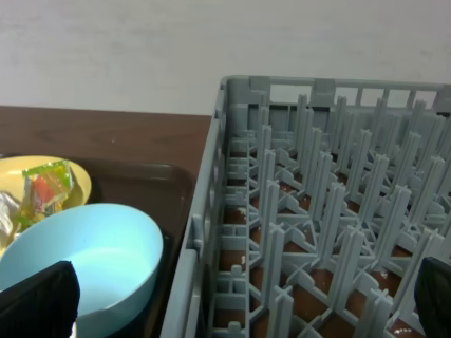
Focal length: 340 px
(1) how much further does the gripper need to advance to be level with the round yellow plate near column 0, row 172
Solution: ~11.5 in
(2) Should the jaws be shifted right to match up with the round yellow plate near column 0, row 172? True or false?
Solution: false
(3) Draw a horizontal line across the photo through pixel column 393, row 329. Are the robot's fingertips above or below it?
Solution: above
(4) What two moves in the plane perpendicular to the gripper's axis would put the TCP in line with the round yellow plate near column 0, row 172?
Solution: left 11.3 in and down 4.1 in
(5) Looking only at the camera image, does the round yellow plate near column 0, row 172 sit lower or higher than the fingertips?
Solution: higher
